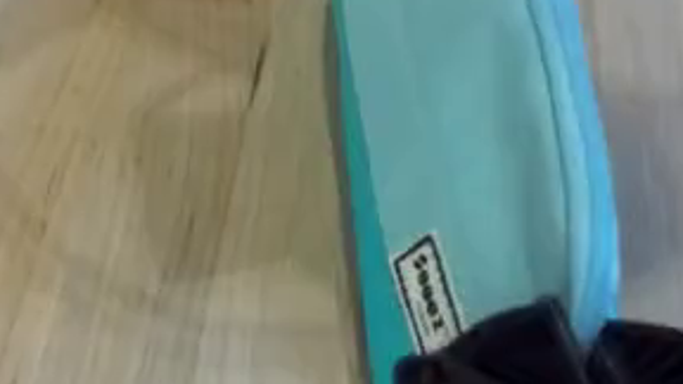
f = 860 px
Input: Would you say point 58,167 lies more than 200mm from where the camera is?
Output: yes
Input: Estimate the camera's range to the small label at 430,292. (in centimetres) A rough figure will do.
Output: The camera is 22cm from the small label at 430,292.
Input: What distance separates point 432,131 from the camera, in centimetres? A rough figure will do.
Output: About 22cm from the camera.
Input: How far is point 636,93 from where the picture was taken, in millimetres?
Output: 347mm or so.
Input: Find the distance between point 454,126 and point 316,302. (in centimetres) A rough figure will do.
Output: I get 9cm.
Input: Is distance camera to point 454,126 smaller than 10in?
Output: yes
